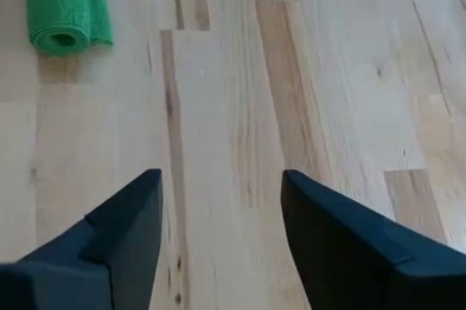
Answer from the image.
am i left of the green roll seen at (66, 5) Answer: no
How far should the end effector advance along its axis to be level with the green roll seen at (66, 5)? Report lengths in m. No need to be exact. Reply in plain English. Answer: The forward offset of the green roll seen at (66, 5) from the gripper's fingertips along the tool axis is 0.17 m.
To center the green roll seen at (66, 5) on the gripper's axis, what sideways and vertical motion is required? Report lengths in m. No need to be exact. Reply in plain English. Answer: The in-plane displacement from the gripper axis to the green roll seen at (66, 5) amounts to 0.09 m left and 0.04 m up.
